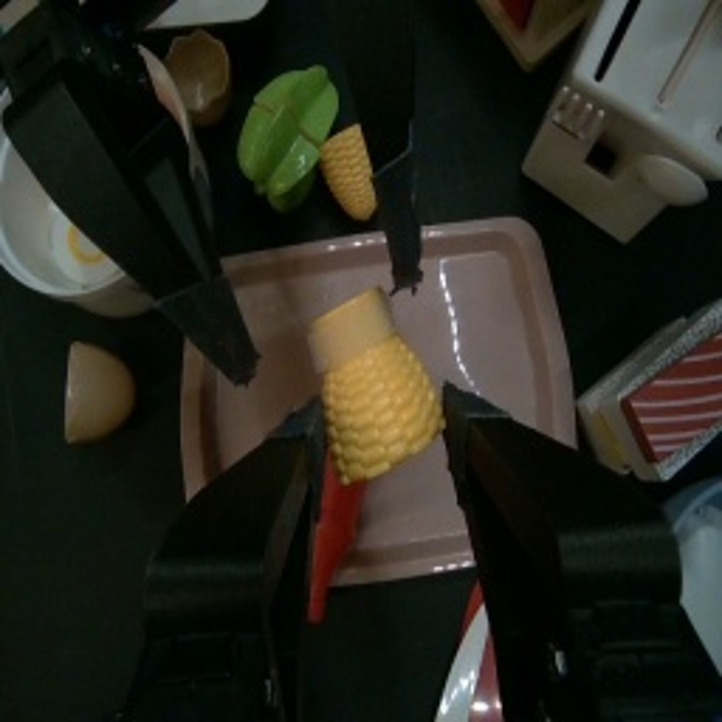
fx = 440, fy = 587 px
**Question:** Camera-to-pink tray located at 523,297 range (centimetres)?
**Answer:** 27.9 centimeters

